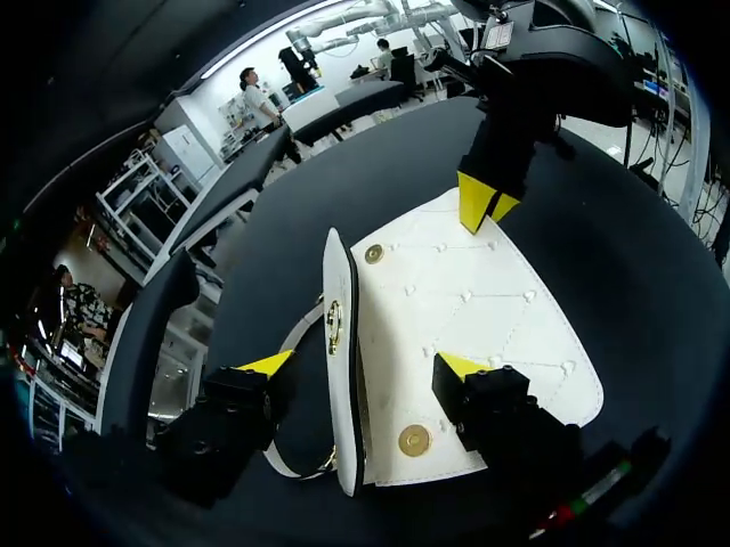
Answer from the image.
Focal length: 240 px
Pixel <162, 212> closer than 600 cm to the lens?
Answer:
Yes
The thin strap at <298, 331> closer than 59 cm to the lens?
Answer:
Yes
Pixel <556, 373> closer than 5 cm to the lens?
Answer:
No
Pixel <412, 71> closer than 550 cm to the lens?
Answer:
Yes
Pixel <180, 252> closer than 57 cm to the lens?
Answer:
No
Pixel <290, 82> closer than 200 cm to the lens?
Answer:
No
